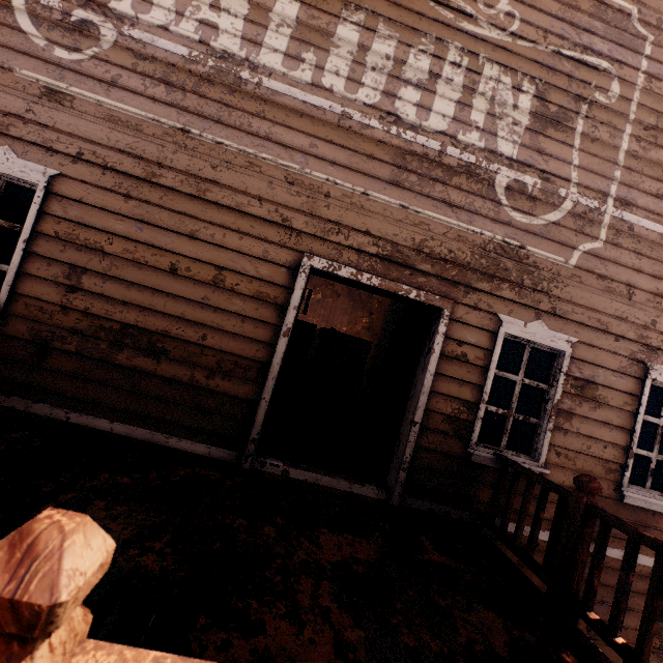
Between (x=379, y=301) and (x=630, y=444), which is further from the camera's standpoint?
(x=379, y=301)

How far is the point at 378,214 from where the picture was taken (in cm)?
378

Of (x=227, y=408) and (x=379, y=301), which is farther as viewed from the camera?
(x=379, y=301)

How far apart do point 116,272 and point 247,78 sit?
253cm

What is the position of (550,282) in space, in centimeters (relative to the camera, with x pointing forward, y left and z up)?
(398, -263, 59)

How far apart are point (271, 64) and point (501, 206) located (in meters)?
3.08

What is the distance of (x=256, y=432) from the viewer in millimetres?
3430

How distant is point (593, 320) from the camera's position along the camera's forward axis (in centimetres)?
404

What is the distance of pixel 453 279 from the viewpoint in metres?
3.84

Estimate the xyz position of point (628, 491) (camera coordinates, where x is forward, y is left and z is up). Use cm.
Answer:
(397, -356, -192)

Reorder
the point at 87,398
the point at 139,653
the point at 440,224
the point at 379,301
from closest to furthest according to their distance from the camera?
the point at 139,653 → the point at 87,398 → the point at 440,224 → the point at 379,301

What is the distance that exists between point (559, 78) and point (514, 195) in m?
1.62

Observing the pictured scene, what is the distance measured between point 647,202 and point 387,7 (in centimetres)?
398

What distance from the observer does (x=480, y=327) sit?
3.87 metres

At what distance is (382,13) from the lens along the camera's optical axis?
3.84 m

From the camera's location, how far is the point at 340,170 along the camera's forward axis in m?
3.74

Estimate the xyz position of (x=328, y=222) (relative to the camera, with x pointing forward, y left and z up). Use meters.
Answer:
(3.71, 0.03, 1.22)

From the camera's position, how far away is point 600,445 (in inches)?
158

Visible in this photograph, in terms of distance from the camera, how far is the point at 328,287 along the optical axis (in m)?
13.9

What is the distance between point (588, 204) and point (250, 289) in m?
4.21

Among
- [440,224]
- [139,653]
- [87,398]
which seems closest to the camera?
[139,653]

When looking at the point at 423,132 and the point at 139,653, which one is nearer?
the point at 139,653

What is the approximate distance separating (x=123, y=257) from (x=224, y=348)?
4.55 feet
